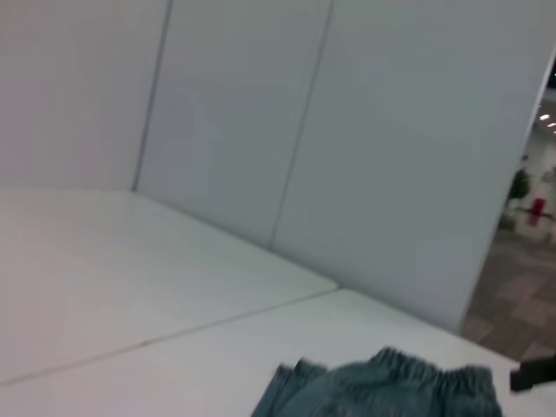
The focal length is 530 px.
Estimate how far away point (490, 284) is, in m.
4.54
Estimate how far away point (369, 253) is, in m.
0.97
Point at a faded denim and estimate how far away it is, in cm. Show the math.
Location: (396, 384)
Edges: (270, 382), (492, 382)
Apparent size = 492 - 270 = 222 px
True size ≈ 22.2 cm
Distance from the camera = focal length * true size / apparent size = 530 * 22.2 / 222 = 53.0 cm
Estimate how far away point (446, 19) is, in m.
0.89
